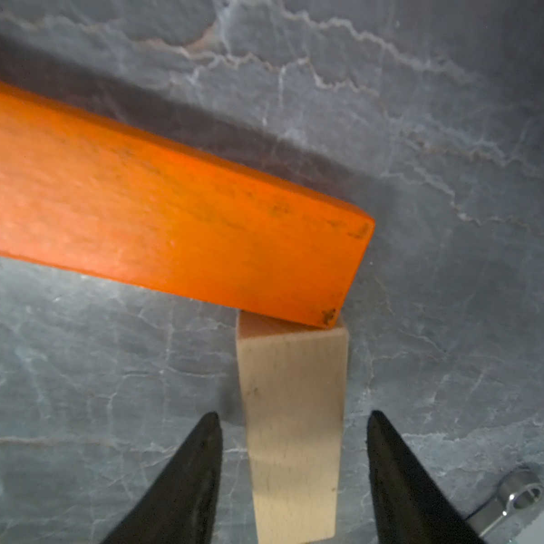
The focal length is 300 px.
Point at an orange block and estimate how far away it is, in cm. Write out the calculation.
Location: (16, 176)
Endpoints: (88, 273), (124, 125)
Span in the image = √((124 - 88)² + (273 - 125)²) = 152 px
True span ≈ 3.0 cm
Distance = focal length · true span / span in the image = 300 · 3.0 / 152 = 5.9 cm
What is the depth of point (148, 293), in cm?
8.2
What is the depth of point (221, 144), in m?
0.072
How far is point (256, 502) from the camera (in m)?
0.095
